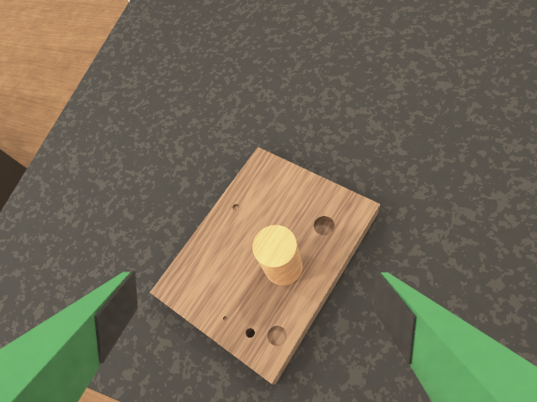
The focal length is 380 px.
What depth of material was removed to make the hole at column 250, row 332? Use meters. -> 0.018 metres
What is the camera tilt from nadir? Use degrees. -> 28 degrees
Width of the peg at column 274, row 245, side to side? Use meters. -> 0.039 metres
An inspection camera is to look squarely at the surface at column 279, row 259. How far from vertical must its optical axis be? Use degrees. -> 1 degree
